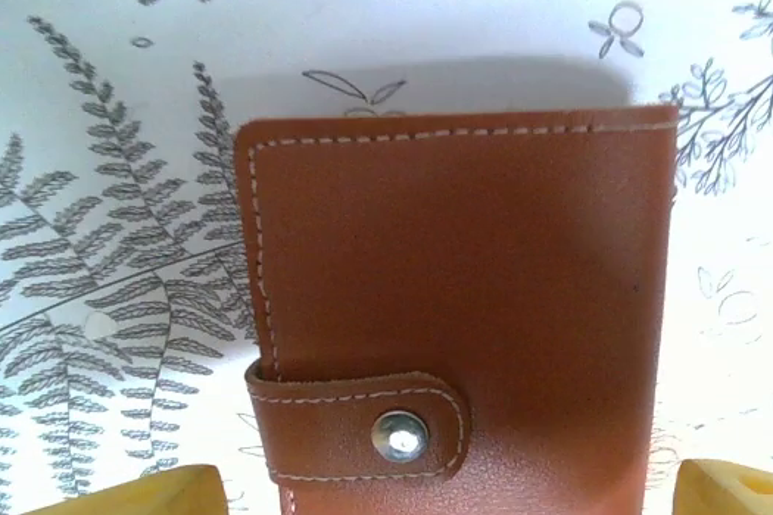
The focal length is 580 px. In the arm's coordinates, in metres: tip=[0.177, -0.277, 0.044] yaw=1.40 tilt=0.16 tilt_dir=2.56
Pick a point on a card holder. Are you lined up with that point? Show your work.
Card holder: pixel (461, 367)
Spot straight below the gripper: (445, 461)
Gap right in the image: about 0.003 m
Gap up in the image: about 0.017 m
Image right, in the arm's axes = (cos(yaw), sin(yaw)) = (cos(1.40), sin(1.40)) = (0.170, 0.985)
Image up, in the arm's axes = (-sin(yaw), cos(yaw)) = (-0.985, 0.170)
Move = gap right * image right + gap up * image up = 0.003 * (0.170, 0.985) + 0.017 * (-0.985, 0.170) = (-0.016, 0.006) m
New position = tip + move = (0.177, -0.277) + (-0.016, 0.006) = (0.161, -0.271) m
Length of the move = sqrt((-0.016)^2 + 0.006^2) = 0.017 m
Lined up (within 0.02 m)? 0.017 < 0.02, so yes
